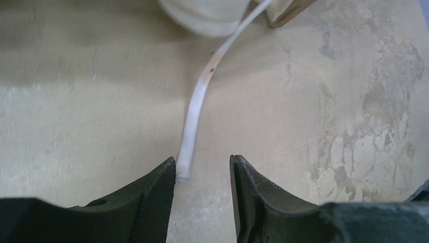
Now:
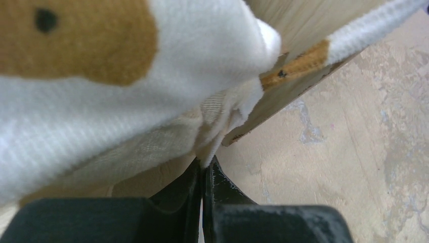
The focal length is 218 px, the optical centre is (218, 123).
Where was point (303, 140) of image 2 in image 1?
[321, 51]
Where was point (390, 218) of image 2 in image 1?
[357, 128]
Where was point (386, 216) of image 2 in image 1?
[356, 126]
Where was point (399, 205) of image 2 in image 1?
[365, 125]
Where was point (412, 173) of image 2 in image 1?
[379, 112]
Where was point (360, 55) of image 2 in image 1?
[374, 23]
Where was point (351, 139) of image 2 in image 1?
[350, 69]
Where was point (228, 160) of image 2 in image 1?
[271, 33]
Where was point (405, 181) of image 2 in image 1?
[374, 114]
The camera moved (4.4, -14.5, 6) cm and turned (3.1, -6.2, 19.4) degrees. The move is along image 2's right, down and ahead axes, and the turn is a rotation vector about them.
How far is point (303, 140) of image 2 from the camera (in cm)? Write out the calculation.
Match in image 1: (321, 51)
Lens distortion: small
Without the rotation = (321, 51) rotated by (-3.1, 6.2, -19.4) degrees = (319, 25)
Disparity in y = 25 − 140 = -115 px
Pixels from centre = 25 − 123 = -98 px
Depth = (focal length × move down − pixels from centre × move ahead) ÷ disparity = (218 × (-14.5) − (-98) × 6) ÷ (-115) = (-3161 − (-588)) ÷ (-115) = -2573 ÷ (-115) = 22.4 cm
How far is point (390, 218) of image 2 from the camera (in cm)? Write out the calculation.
Match in image 1: (357, 128)
Lens distortion: small
Without the rotation = (357, 128) rotated by (-3.1, 6.2, -19.4) degrees = (387, 86)
Disparity in y = 86 − 218 = -132 px
Pixels from centre = 86 − 123 = -37 px
Depth = (focal length × move down − pixels from centre × move ahead) ÷ disparity = (218 × (-14.5) − (-37) × 6) ÷ (-132) = (-3161 − (-222)) ÷ (-132) = -2939 ÷ (-132) = 22.3 cm
